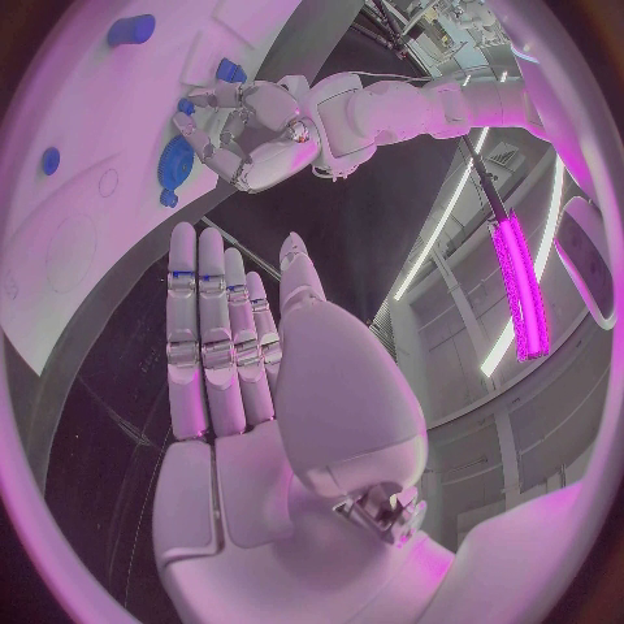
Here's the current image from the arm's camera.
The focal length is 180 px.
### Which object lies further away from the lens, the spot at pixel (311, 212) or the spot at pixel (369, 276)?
The spot at pixel (369, 276)

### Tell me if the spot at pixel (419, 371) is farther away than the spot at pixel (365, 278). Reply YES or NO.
YES

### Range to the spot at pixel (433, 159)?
75.5 centimeters

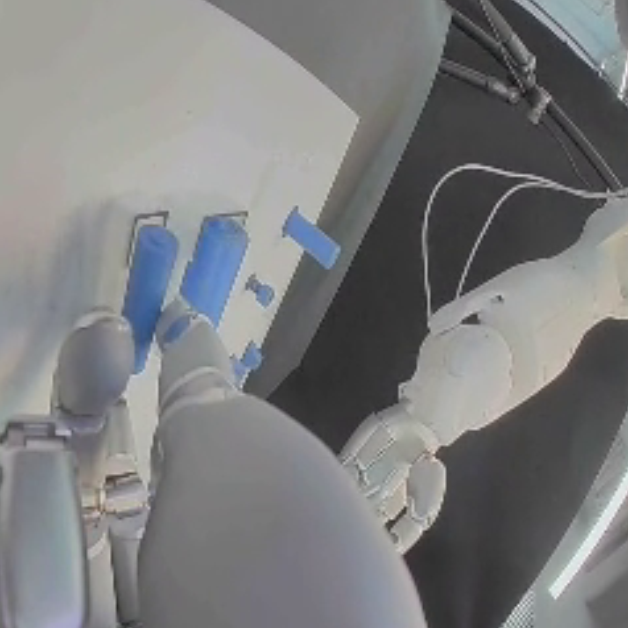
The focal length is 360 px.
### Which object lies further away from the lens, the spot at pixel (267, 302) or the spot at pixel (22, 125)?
The spot at pixel (267, 302)

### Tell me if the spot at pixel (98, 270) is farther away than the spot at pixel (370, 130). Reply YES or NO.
NO

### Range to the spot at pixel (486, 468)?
94.2 centimeters

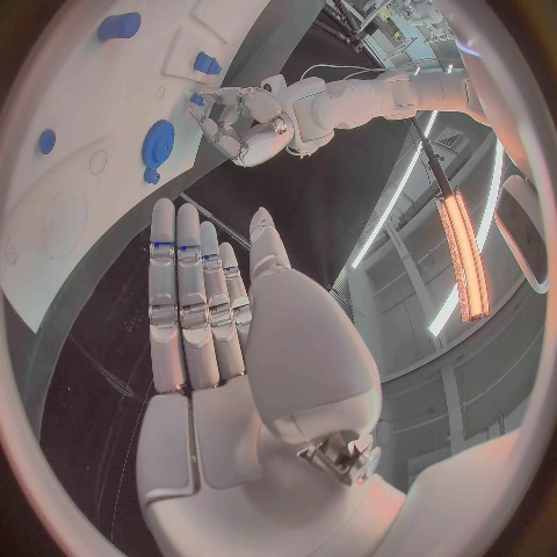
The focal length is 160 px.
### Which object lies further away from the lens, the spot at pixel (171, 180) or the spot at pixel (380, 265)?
The spot at pixel (380, 265)

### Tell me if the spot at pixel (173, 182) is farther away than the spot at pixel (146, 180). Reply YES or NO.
YES

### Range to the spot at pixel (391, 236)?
238.4 centimeters

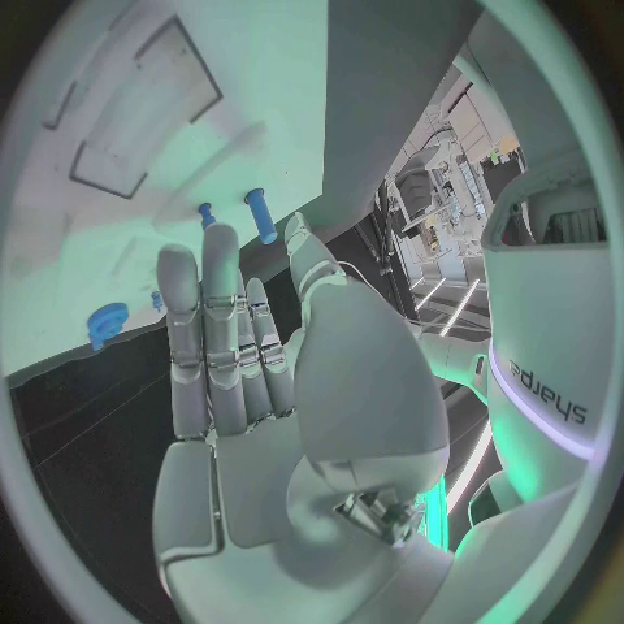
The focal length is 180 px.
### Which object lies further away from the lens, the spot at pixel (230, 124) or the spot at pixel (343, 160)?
The spot at pixel (343, 160)

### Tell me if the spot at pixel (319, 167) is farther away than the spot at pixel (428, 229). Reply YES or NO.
NO

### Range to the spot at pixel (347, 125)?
13.3 centimeters

